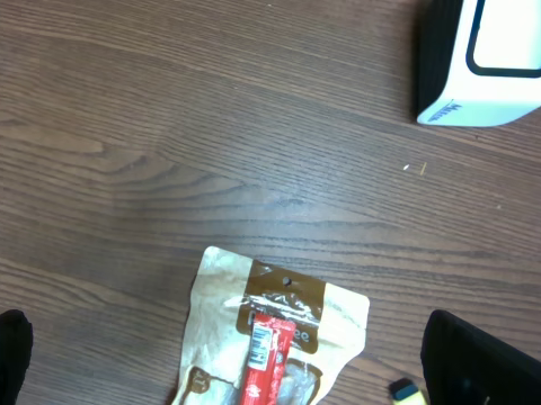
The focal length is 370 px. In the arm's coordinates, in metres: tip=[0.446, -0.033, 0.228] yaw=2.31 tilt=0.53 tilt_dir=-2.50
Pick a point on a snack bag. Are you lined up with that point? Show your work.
Snack bag: pixel (244, 287)
Where the gripper would land: (205, 259)
Gap right in the picture ~ 0.034 m
Gap up in the picture ~ -0.023 m
Picture right, in the arm's axes = (cos(yaw), sin(yaw)) = (cos(2.31), sin(2.31)) = (-0.674, 0.739)
Picture up, in the arm's axes = (-sin(yaw), cos(yaw)) = (-0.739, -0.674)
Move = gap right * picture right + gap up * picture up = 0.034 * (-0.674, 0.739) + (-0.023) * (-0.739, -0.674) = (-0.006, 0.041) m
Goal = tip + move = (0.446, -0.033) + (-0.006, 0.041) = (0.440, 0.008) m
Length of the move = sqrt((-0.006)**2 + 0.041**2) = 0.041 m
Lined up (within 0.02 m)? 0.041 >= 0.02, so no
